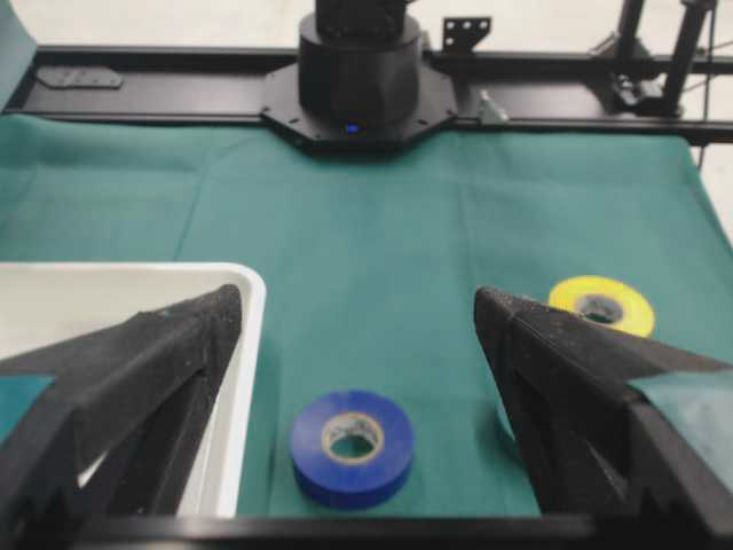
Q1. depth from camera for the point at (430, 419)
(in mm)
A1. 470 mm

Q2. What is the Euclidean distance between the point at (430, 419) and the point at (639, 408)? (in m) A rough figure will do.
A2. 0.38 m

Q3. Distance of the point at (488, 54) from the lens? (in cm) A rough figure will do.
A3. 89 cm

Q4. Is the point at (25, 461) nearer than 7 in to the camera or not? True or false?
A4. True

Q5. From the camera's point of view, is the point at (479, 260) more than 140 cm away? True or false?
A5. False

